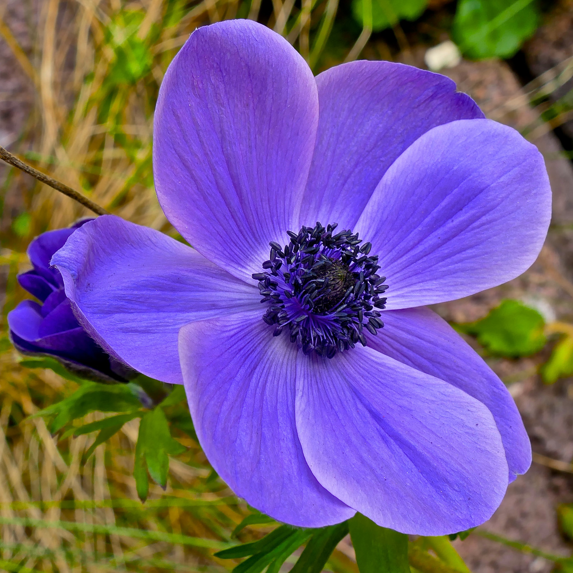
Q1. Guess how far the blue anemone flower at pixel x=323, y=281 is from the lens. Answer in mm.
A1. 126

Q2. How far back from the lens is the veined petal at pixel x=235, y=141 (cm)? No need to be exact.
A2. 12

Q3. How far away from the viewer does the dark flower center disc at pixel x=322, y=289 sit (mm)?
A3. 127

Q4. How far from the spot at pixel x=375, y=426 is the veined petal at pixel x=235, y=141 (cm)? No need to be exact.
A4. 4

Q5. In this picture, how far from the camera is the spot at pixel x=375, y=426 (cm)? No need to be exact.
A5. 12

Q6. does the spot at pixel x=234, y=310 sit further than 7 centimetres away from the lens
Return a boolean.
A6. true

